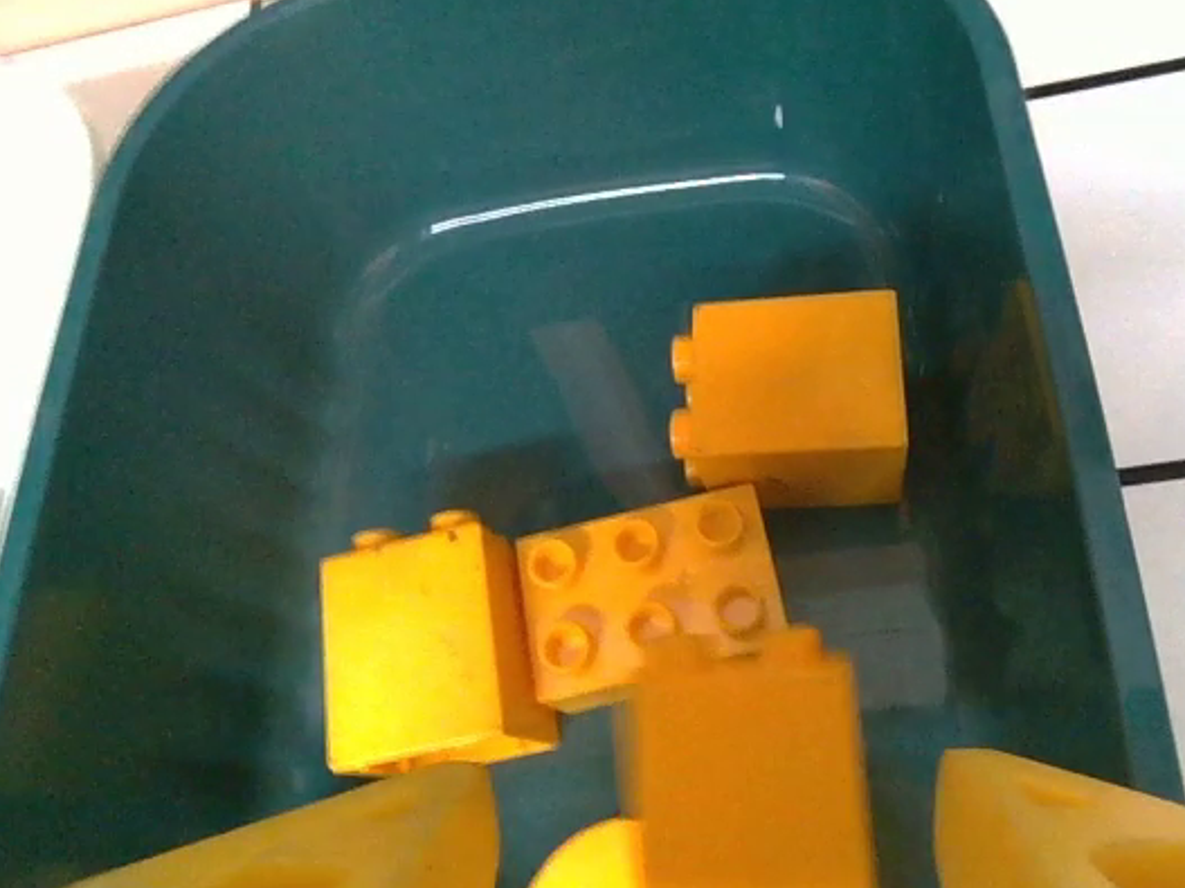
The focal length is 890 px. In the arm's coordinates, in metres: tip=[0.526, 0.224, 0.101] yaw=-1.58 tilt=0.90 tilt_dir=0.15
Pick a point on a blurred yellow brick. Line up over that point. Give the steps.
Blurred yellow brick: pixel (749, 794)
Spot straight below the gripper: (758, 820)
Error right in the picture ~ -0.001 m
Error up in the picture ~ 0.003 m
Picture right, in the arm's axes = (cos(yaw), sin(yaw)) = (cos(-1.58), sin(-1.58)) = (-0.009, -1.000)
Picture up, in the arm's axes = (-sin(yaw), cos(yaw)) = (1.000, -0.009)
Move = error right * picture right + error up * picture up = -0.001 * (-0.009, -1.000) + 0.003 * (1.000, -0.009) = (0.003, 0.001) m
Goal = tip + move = (0.526, 0.224) + (0.003, 0.001) = (0.529, 0.225) m
Distance to move = sqrt(0.003**2 + 0.001**2) = 0.003 m
Lined up before moving (within 0.02 m)? 0.003 < 0.02, so yes
